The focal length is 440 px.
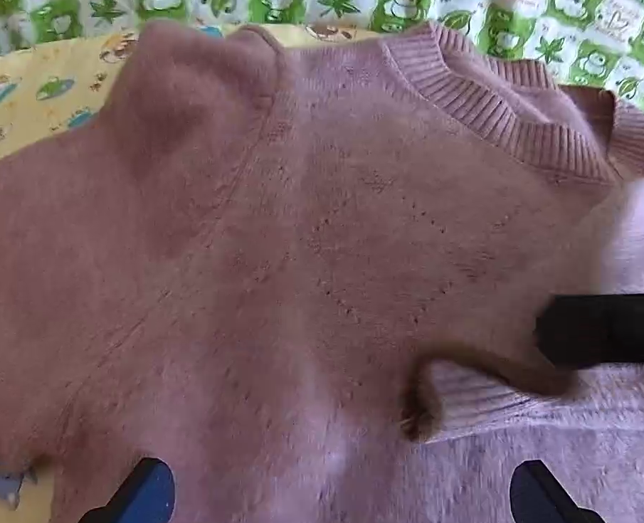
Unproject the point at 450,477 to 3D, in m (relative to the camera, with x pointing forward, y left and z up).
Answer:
(0.125, -0.042, -0.069)

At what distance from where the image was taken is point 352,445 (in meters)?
0.13

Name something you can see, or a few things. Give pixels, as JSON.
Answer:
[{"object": "mauve knit sweater", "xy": [280, 289]}]

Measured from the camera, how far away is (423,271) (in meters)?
0.16

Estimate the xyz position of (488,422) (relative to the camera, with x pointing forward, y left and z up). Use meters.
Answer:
(0.132, -0.056, -0.052)

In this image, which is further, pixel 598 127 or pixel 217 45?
pixel 598 127

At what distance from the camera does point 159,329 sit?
0.13 metres

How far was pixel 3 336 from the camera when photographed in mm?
129

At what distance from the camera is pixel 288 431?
0.397 ft

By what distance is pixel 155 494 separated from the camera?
0.09 metres

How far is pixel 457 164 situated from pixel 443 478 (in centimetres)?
13.6

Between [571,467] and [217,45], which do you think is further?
[217,45]

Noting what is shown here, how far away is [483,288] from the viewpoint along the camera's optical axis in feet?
0.53

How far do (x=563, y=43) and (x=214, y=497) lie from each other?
352 mm

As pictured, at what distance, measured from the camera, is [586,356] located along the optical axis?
0.11m

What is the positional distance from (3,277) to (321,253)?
0.13m

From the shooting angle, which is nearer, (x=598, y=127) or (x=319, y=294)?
(x=319, y=294)

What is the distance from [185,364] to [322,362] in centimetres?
4.4
